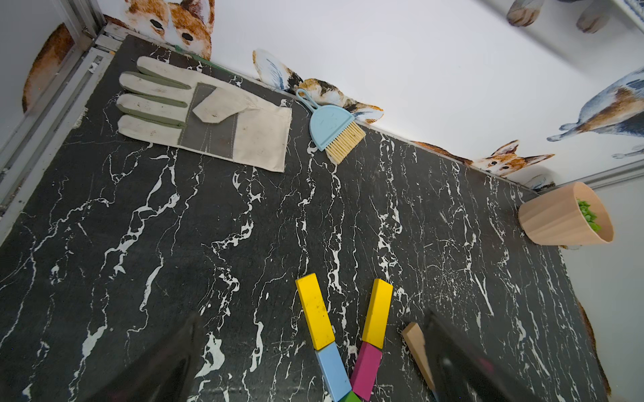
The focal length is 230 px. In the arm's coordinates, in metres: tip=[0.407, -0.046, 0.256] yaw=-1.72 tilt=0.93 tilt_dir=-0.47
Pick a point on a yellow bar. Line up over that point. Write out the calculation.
Yellow bar: at (314, 306)
Where the gripper would land: (245, 306)
Error right in the image ≈ 0.092 m
Error up in the image ≈ -0.001 m
Image right, in the arm's axes = (cos(yaw), sin(yaw)) = (cos(-1.72), sin(-1.72)) = (-0.149, -0.989)
Image up, in the arm's axes = (-sin(yaw), cos(yaw)) = (0.989, -0.149)
Move = error right × image right + error up × image up = 0.092 × (-0.149, -0.989) + (-0.001) × (0.989, -0.149) = (-0.015, -0.091) m
Target = tip + move = (0.407, -0.046) + (-0.015, -0.091) = (0.392, -0.137) m
Distance to move = √((-0.015)² + (-0.091)²) = 0.092 m
Lined up before the move (within 0.02 m)? 0.092 ≥ 0.02, so no
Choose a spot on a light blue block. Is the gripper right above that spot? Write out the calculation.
Light blue block: at (334, 373)
Where the gripper would land: (245, 306)
Error right in the image ≈ 0.121 m
Error up in the image ≈ -0.078 m
Image right, in the arm's axes = (cos(yaw), sin(yaw)) = (cos(-1.72), sin(-1.72)) = (-0.149, -0.989)
Image up, in the arm's axes = (-sin(yaw), cos(yaw)) = (0.989, -0.149)
Move = error right × image right + error up × image up = 0.121 × (-0.149, -0.989) + (-0.078) × (0.989, -0.149) = (-0.095, -0.108) m
Target = tip + move = (0.407, -0.046) + (-0.095, -0.108) = (0.312, -0.154) m
Distance to move = √((-0.095)² + (-0.108)²) = 0.144 m
Lined up (within 0.02 m)? 0.144 ≥ 0.02, so no
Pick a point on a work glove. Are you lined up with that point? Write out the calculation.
Work glove: at (186, 111)
Where the gripper would land: (245, 306)
Error right in the image ≈ -0.119 m
Error up in the image ≈ 0.258 m
Image right, in the arm's axes = (cos(yaw), sin(yaw)) = (cos(-1.72), sin(-1.72)) = (-0.149, -0.989)
Image up, in the arm's axes = (-sin(yaw), cos(yaw)) = (0.989, -0.149)
Move = error right × image right + error up × image up = -0.119 × (-0.149, -0.989) + 0.258 × (0.989, -0.149) = (0.273, 0.079) m
Target = tip + move = (0.407, -0.046) + (0.273, 0.079) = (0.680, 0.033) m
Distance to move = √(0.273² + 0.079²) = 0.284 m
Lined up (within 0.02 m)? 0.284 ≥ 0.02, so no
